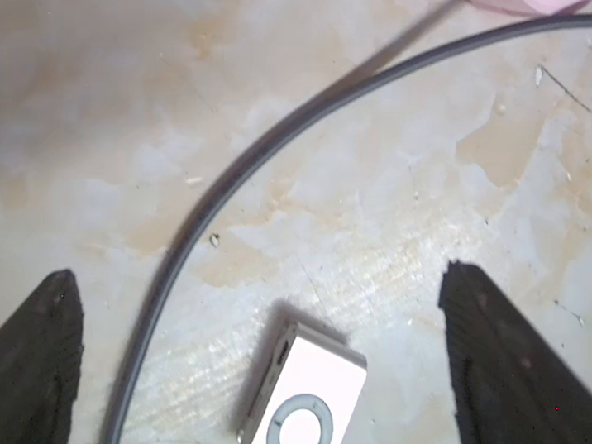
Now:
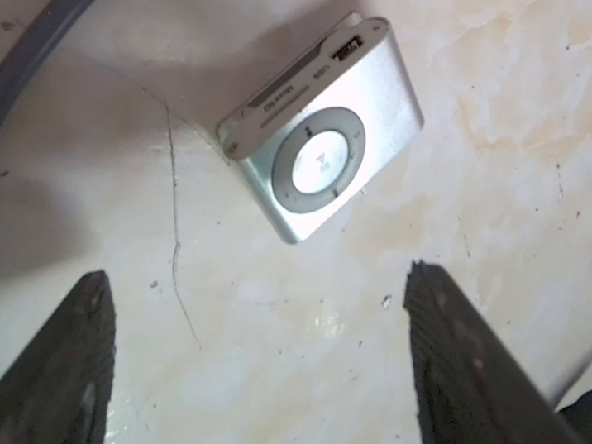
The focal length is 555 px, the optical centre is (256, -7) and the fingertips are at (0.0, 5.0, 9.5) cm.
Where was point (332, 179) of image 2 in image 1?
[317, 440]
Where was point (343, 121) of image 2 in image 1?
[299, 402]
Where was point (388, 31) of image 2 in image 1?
[298, 333]
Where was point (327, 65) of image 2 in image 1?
[275, 371]
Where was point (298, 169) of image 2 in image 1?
out of view
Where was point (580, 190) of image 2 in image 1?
out of view
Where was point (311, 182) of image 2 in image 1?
out of view
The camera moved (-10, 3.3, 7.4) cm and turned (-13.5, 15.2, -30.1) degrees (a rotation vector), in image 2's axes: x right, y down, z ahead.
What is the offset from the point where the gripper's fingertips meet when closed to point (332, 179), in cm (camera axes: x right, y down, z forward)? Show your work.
In image 1: (317, 440)
Lens distortion: small
Corrected for the turn = (317, 440) rotated by (13.5, -15.2, 30.1) degrees = (-5, 216)
Disparity in x = -5 − 332 = -337 px
Pixels from centre = -5 − 256 = -261 px
Depth = (focal length × move right − pixels from centre × move ahead) / disparity = (555 × (-10) − (-261) × 7.4) / (-337) = (-5550 − (-1931.4)) / (-337) = -3618.6 / (-337) = 10.7 cm
Right of the camera ≈ 1.5 cm
Down from the camera ≈ 3.4 cm
From the fingertips = (right, down, depth) − fingertips = (1.5, 3.4, 10.7) − (0.0, 5.0, 9.5) = (1.5, -1.6, 1.2) cm
If I closed now, would that point be between the fingertips? no
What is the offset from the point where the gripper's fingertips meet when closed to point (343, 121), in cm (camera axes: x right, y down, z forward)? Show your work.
In image 1: (299, 402)
Lens distortion: small
Corrected for the turn = (299, 402) rotated by (13.5, -15.2, 30.1) degrees = (-6, 182)
Disparity in x = -6 − 343 = -349 px
Pixels from centre = -6 − 256 = -262 px
Depth = (focal length × move right − pixels from centre × move ahead) / disparity = (555 × (-10) − (-262) × 7.4) / (-349) = (-5550 − (-1938.8)) / (-349) = -3611.2 / (-349) = 10.3 cm
Right of the camera ≈ 1.6 cm
Down from the camera ≈ 2.2 cm
From the fingertips = (right, down, depth) − fingertips = (1.6, 2.2, 10.3) − (0.0, 5.0, 9.5) = (1.6, -2.8, 0.8) cm
If I closed now, would that point be between the fingertips? no
